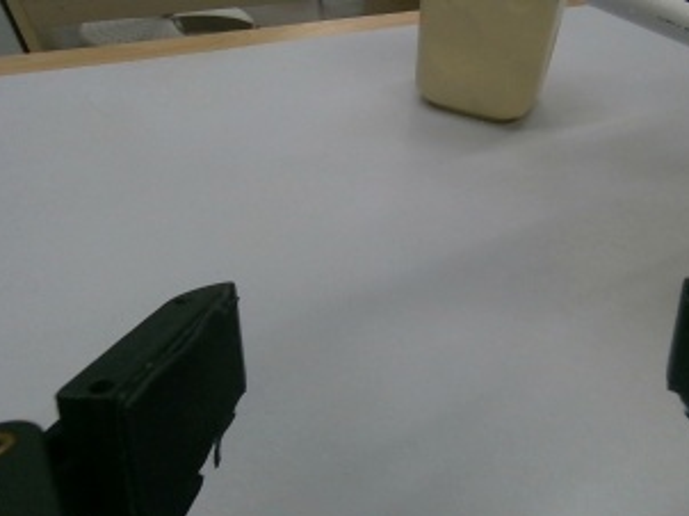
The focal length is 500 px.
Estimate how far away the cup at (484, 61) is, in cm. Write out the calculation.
Physical span ≈ 8.2 cm
Opposite edges: (418, 61), (548, 61)
Span in the image = 548 - 418 = 130 px
Depth = focal length · physical span / span in the image = 500 · 8.2 / 130 = 31.5 cm
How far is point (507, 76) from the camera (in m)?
0.31
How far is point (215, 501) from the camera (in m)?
0.15
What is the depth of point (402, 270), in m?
0.23
